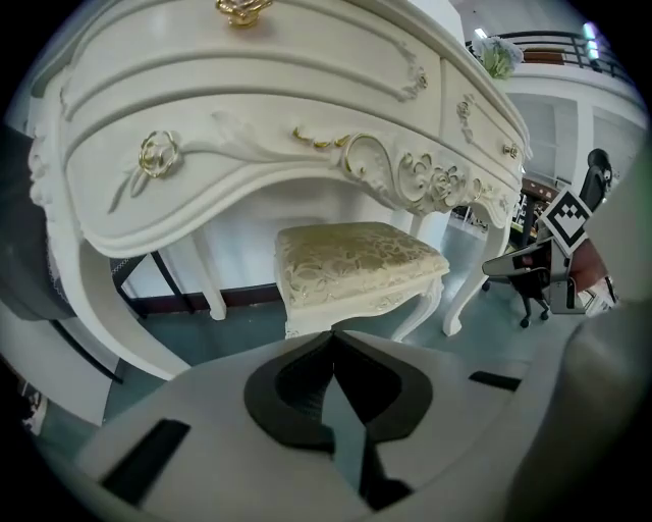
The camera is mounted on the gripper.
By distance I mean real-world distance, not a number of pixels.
distance from the spot at pixel 279,206 to the spot at pixel 325,143 is roughly 18 inches
The range from the camera to the spot at pixel 215,335 is 19 inches.
The distance between the lens and the spot at pixel 456,283 is 35 inches.
The depth at the spot at pixel 331,125 is 3 inches.
Out of the spot at pixel 397,277 and the spot at pixel 325,143, closest to the camera is the spot at pixel 325,143.
From the viewpoint of this photo, the spot at pixel 279,206 is 19 inches away.
From the viewpoint of this photo, the spot at pixel 245,296 is 24 inches away.
